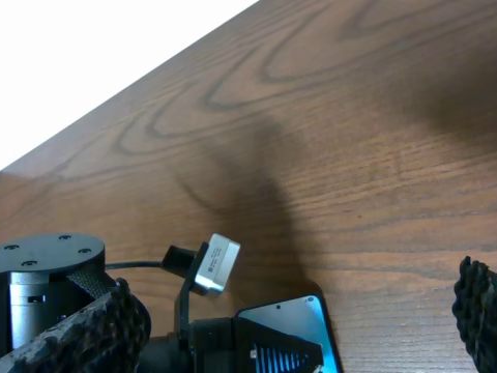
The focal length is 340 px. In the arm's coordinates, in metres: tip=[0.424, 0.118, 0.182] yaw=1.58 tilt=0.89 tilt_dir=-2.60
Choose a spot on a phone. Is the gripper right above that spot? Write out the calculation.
Phone: pixel (296, 316)
Spot straight below the gripper: (425, 297)
Gap right in the image ≈ -0.101 m
Gap up in the image ≈ -0.016 m
Image right, in the arm's axes = (cos(yaw), sin(yaw)) = (cos(1.58), sin(1.58)) = (-0.009, 1.000)
Image up, in the arm's axes = (-sin(yaw), cos(yaw)) = (-1.000, -0.009)
Move = gap right × image right + gap up × image up = -0.101 × (-0.009, 1.000) + (-0.016) × (-1.000, -0.009) = (0.017, -0.101) m
New position = tip + move = (0.424, 0.118) + (0.017, -0.101) = (0.441, 0.017) m
Distance to move = √(0.017² + (-0.101)²) = 0.102 m
Lined up (within 0.02 m)? 0.102 ≥ 0.02, so no
